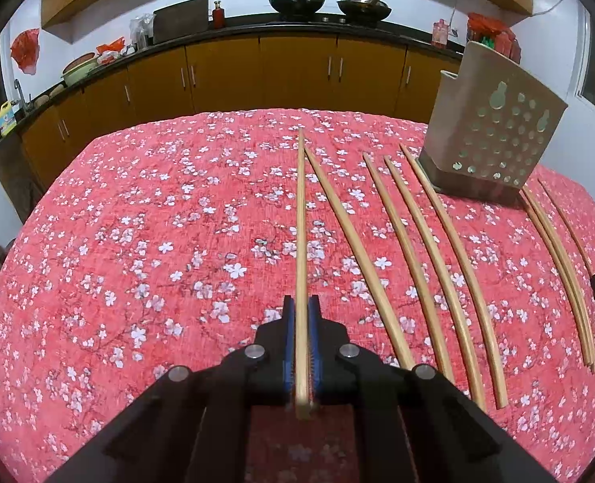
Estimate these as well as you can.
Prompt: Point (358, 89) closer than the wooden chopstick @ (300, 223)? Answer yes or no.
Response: no

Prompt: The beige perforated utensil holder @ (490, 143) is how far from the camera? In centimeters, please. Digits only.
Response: 15.2

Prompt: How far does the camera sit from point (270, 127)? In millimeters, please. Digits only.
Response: 269

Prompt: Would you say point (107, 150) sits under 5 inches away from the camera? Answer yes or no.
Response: no

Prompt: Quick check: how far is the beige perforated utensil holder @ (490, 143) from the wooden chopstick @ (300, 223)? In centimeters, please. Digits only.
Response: 18.2

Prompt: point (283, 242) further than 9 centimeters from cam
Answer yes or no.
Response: yes

